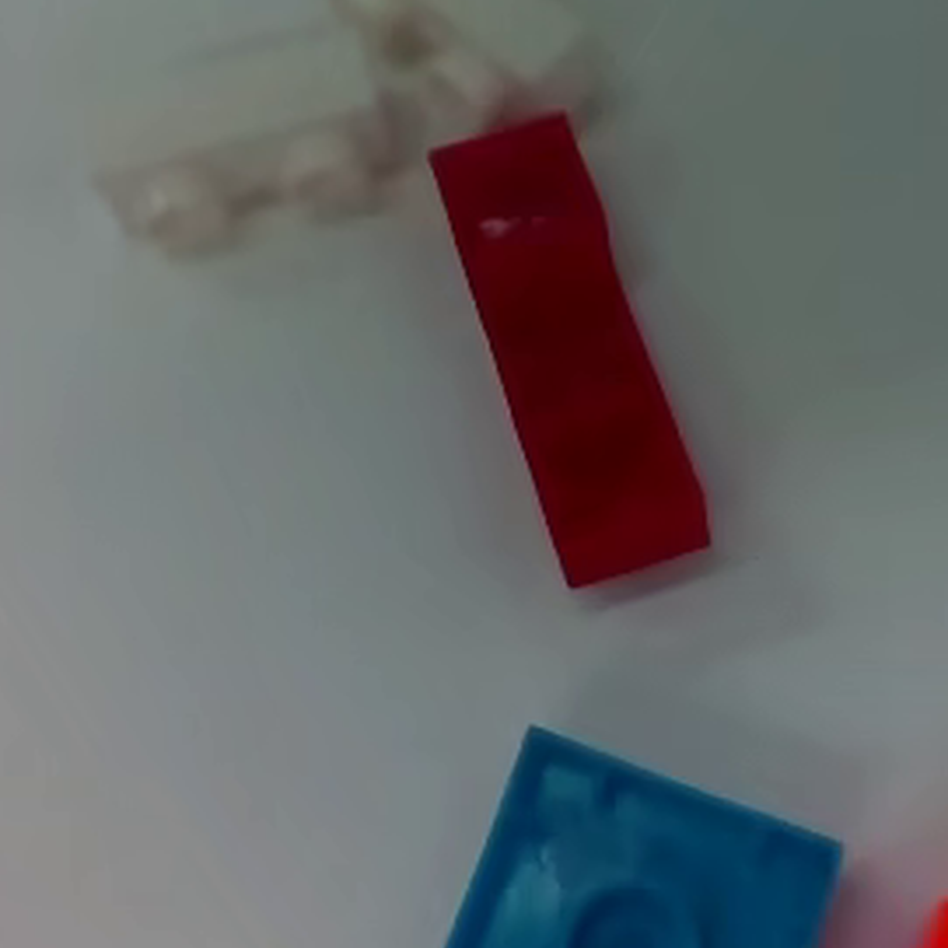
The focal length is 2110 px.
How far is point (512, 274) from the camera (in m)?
0.222
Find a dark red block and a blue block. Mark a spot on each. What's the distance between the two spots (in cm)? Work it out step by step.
Dark red block: at (571, 348), depth ≈ 22.0 cm
Blue block: at (624, 921), depth ≈ 20.1 cm
Gap across the image ≈ 5.4 cm
Depth gap = 22.0 - 20.1 = 1.9 cm
Straight-line distance = √(gap across the image² + depth gap²) = √(5.4² + 1.9²) = 5.7 cm
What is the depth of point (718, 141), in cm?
23.5
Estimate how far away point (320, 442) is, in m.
0.224
